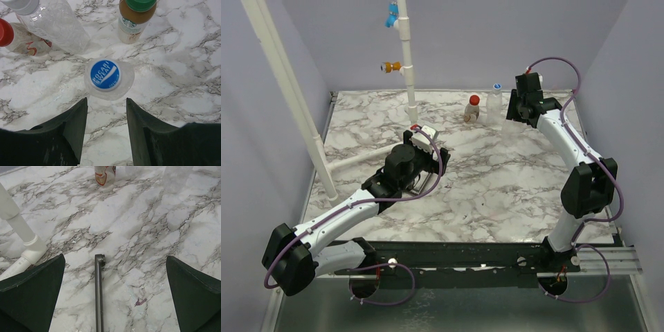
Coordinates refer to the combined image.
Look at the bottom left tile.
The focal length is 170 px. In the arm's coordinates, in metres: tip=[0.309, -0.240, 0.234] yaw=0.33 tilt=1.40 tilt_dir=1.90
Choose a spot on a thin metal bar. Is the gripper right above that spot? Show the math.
Thin metal bar: at (99, 297)
Spot straight below the gripper: (116, 303)
Error right in the image ≈ -0.032 m
Error up in the image ≈ 0.007 m
Image right, in the arm's axes = (cos(yaw), sin(yaw)) = (cos(0.33), sin(0.33)) = (0.946, 0.324)
Image up, in the arm's axes = (-sin(yaw), cos(yaw)) = (-0.324, 0.946)
Move = error right × image right + error up × image up = -0.032 × (0.946, 0.324) + 0.007 × (-0.324, 0.946) = (-0.033, -0.004) m
Goal = tip + move = (0.309, -0.240) + (-0.033, -0.004) = (0.276, -0.244) m
Length of the move = √((-0.033)² + (-0.004)²) = 0.033 m
Lined up (within 0.02 m)? 0.033 ≥ 0.02, so no
